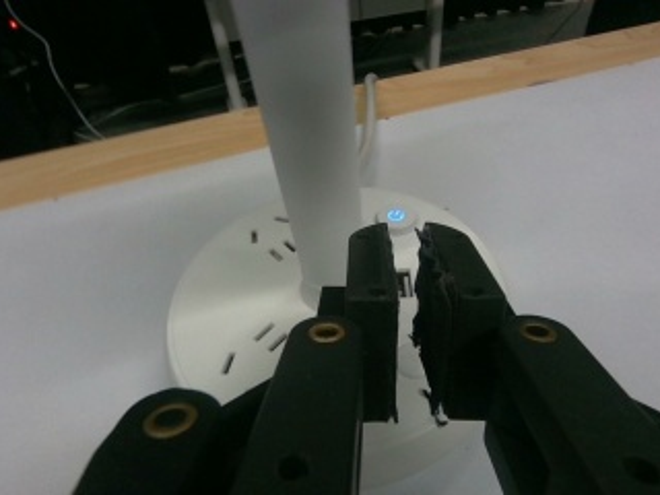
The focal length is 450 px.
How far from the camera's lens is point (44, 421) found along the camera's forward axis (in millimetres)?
165

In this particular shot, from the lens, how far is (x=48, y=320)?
20.0cm

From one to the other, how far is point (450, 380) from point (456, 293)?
1.6 cm

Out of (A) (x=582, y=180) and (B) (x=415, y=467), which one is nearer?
(B) (x=415, y=467)

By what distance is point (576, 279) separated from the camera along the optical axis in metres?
0.18

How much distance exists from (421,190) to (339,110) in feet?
0.47

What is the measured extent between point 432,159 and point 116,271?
0.18 m

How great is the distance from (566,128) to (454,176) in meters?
0.09

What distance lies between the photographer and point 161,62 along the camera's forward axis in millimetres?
1579

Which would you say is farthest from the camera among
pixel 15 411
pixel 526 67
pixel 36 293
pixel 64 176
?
pixel 526 67

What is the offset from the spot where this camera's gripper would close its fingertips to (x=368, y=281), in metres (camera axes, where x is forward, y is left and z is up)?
(-0.032, 0.011, 0.001)

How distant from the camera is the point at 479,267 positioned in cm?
8.4

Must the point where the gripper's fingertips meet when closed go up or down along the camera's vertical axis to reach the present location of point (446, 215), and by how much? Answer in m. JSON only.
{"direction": "up", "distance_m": 0.020}

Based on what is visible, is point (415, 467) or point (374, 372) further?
point (415, 467)

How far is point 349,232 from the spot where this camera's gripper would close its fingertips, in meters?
0.02

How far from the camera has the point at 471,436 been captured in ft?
0.47

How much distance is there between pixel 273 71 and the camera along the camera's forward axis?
94 mm

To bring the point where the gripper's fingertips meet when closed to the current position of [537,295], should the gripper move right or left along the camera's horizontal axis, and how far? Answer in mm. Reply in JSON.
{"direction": "right", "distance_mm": 68}

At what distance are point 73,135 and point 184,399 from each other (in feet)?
6.15

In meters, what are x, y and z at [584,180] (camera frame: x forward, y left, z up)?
(0.230, -0.137, 0.036)

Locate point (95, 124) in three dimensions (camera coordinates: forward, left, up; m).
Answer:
(1.761, 0.883, 0.466)

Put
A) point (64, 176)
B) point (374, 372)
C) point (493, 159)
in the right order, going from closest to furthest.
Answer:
1. point (374, 372)
2. point (493, 159)
3. point (64, 176)

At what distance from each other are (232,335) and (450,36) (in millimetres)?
2170

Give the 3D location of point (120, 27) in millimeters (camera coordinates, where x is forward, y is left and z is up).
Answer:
(1485, 669, 707)

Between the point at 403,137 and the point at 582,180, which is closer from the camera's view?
the point at 582,180

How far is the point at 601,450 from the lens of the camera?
1.90 inches

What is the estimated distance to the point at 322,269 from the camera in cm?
13.4
